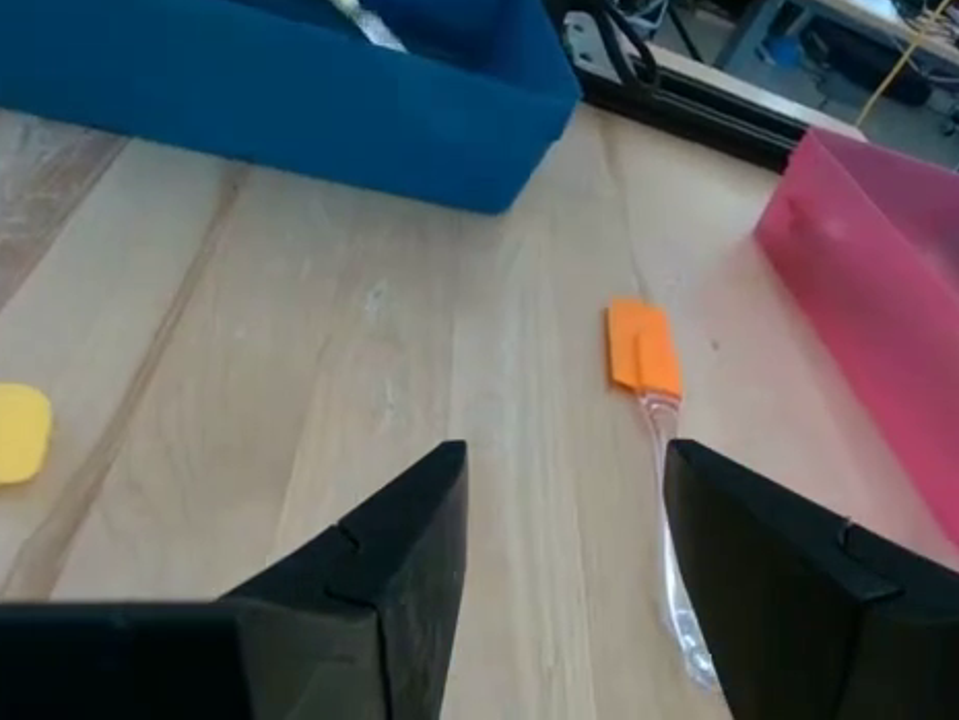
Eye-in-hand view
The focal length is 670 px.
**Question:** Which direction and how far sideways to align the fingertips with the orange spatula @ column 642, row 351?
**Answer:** 5.0 cm to the right

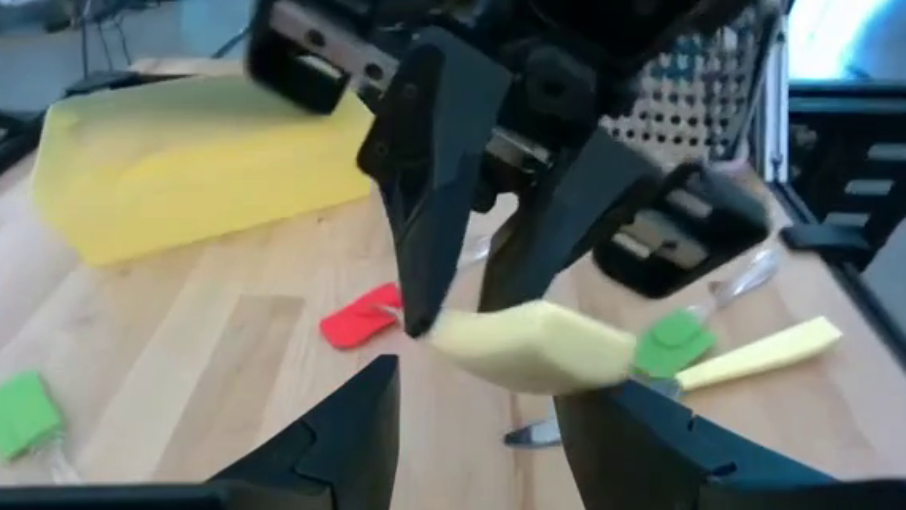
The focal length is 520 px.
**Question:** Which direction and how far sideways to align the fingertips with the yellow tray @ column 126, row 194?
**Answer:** 22.3 cm to the left

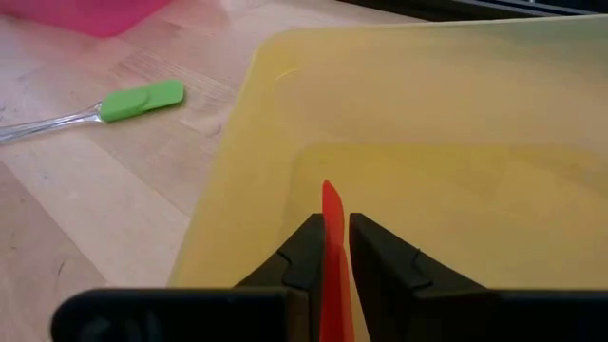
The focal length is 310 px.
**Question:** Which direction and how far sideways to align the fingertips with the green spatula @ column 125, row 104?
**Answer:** 14.4 cm to the left

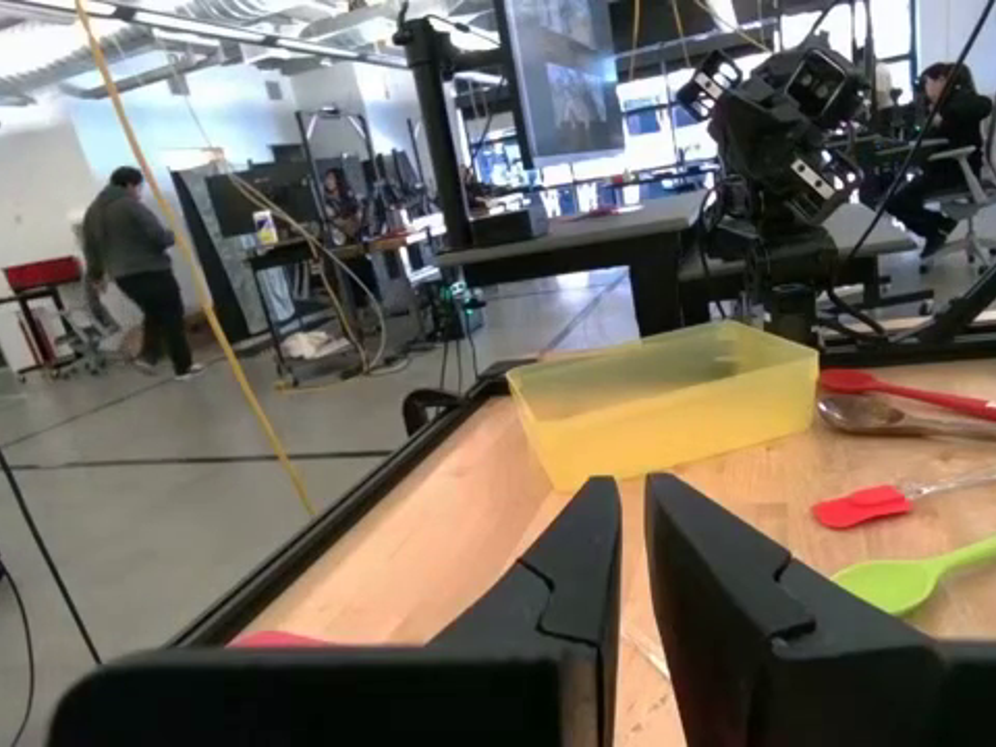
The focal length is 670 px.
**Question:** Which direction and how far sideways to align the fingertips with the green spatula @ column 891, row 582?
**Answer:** 16.7 cm to the right

